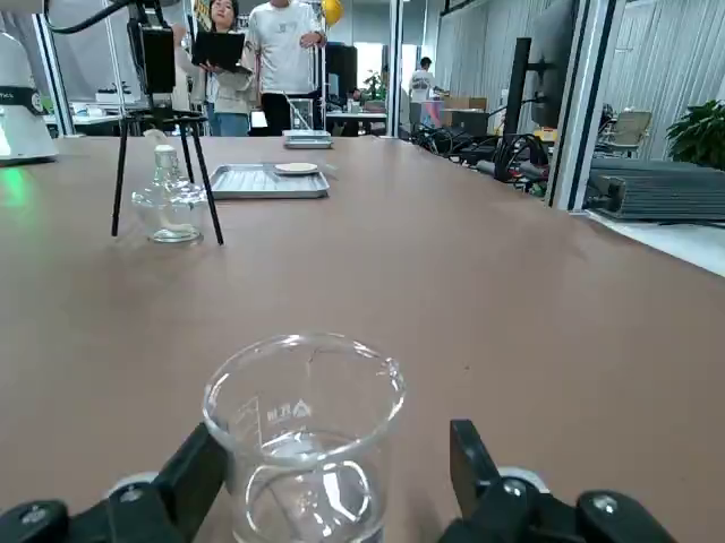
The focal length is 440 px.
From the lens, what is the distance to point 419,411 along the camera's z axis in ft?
0.75

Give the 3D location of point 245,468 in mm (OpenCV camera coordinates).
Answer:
(-39, 64, 143)

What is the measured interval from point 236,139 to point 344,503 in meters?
1.49

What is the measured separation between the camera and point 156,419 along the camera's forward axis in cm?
21.7

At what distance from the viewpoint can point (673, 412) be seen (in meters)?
0.23

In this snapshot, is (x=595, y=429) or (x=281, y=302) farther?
(x=281, y=302)

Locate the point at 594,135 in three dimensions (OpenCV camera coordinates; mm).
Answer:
(311, -187, 589)

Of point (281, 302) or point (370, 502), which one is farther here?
point (281, 302)

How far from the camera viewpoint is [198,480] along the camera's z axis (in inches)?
4.74

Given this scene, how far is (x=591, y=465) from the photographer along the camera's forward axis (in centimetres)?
19.8

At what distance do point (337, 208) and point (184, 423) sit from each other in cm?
44.9

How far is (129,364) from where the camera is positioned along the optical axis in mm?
260

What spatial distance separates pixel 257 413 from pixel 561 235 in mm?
486

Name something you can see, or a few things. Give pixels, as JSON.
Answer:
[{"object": "small clear glass beaker", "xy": [305, 434]}]

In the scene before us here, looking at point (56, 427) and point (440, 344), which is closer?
point (56, 427)

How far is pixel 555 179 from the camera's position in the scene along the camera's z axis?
62.8cm

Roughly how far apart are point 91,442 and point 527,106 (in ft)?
4.93

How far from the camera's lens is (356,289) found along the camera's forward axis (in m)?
0.37
